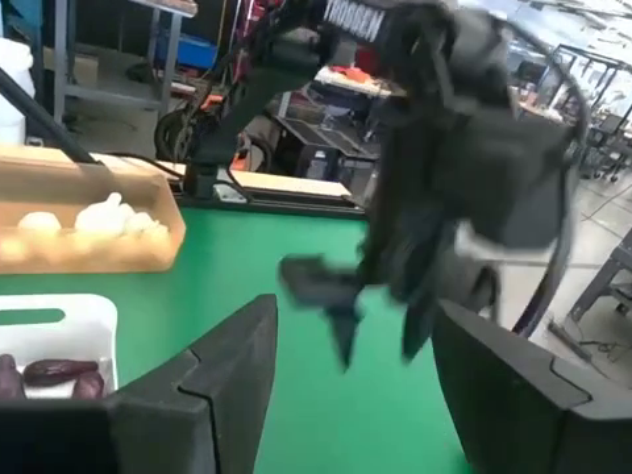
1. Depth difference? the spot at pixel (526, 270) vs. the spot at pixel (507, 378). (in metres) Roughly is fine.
3.05 meters
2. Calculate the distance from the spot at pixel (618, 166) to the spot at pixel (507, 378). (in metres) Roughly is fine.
6.21 meters
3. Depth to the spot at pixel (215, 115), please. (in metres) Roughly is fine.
0.63 meters
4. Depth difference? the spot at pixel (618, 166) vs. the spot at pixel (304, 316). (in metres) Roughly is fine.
4.47 meters
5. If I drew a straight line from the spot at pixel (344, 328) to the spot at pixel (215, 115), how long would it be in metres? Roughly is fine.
0.42 meters
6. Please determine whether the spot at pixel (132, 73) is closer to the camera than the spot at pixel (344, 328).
no
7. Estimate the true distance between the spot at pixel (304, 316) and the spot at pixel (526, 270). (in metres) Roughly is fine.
2.98 meters
